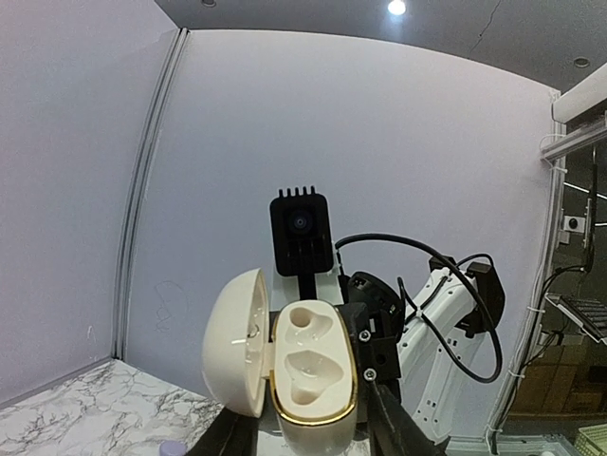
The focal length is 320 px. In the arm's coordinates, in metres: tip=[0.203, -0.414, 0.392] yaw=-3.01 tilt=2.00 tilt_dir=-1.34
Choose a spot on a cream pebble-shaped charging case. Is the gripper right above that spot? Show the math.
Cream pebble-shaped charging case: at (308, 366)
Spot straight below the gripper: (312, 401)
Offset right in the picture ≈ -0.004 m
Offset up in the picture ≈ -0.008 m (measured parallel to the ground, though from here the point appears above the landing spot)
Picture right, in the arm's axes = (cos(yaw), sin(yaw)) = (cos(-3.01), sin(-3.01)) = (-0.991, -0.131)
Picture up, in the arm's axes = (-sin(yaw), cos(yaw)) = (0.131, -0.991)
Move = offset right × picture right + offset up × picture up = -0.004 × (-0.991, -0.131) + (-0.008) × (0.131, -0.991) = (0.003, 0.008) m
Target = tip + move = (0.203, -0.414) + (0.003, 0.008) = (0.206, -0.406) m
Length of the move = √(0.003² + 0.008²) = 0.009 m
Lined up (within 0.02 m)? 0.009 < 0.02, so yes
